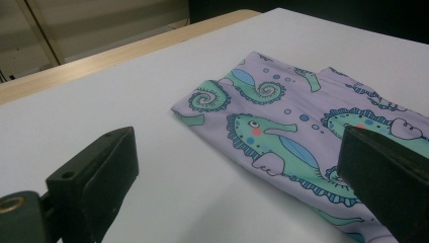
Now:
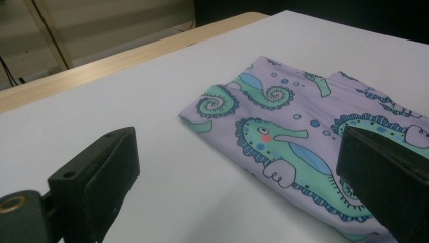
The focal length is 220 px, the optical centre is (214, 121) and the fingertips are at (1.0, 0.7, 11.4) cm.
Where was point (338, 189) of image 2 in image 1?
[325, 179]
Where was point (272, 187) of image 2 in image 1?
[261, 179]
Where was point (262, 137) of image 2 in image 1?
[252, 131]
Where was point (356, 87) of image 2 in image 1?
[345, 82]
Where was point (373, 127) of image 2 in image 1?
[361, 120]
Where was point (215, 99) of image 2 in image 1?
[207, 94]
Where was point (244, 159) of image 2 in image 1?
[234, 152]
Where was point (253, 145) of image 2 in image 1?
[243, 139]
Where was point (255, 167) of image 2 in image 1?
[245, 160]
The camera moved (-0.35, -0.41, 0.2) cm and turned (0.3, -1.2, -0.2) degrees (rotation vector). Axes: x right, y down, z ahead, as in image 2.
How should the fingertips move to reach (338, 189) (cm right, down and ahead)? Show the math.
Match in image 1: (325, 179)
Lens distortion: small
Without the rotation = (325, 179) rotated by (-0.3, 1.2, 0.2) degrees = (331, 181)
Disparity in y = 181 - 189 = -8 px, too small to triangulate
Depth ~ 14.8 cm
Right of the camera = (x - centre x) * depth / focal length = (338 - 214) * 14.8 / 220 = 8.3 cm
Down from the camera = (y - centre y) * depth / focal length = (189 - 121) * 14.8 / 220 = 4.6 cm
From the fingertips = (right, down, depth) - fingertips = (8.3, 4.6, 14.8) - (1.0, 0.7, 11.4) = (7.3, 3.9, 3.4) cm
Would the fingertips close on that exact spot? no
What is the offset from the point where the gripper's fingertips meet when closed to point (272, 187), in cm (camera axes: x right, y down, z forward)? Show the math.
Match in image 1: (261, 179)
Lens distortion: small
Without the rotation = (261, 179) rotated by (-0.3, 1.2, 0.2) degrees = (266, 181)
Disparity in x = 266 - 272 = -6 px, too small to triangulate
Depth ~ 15.9 cm
Right of the camera = (x - centre x) * depth / focal length = (272 - 214) * 15.9 / 220 = 4.2 cm
Down from the camera = (y - centre y) * depth / focal length = (187 - 121) * 15.9 / 220 = 4.8 cm
From the fingertips = (right, down, depth) - fingertips = (4.2, 4.8, 15.9) - (1.0, 0.7, 11.4) = (3.2, 4.1, 4.5) cm
Would the fingertips close on that exact spot? no
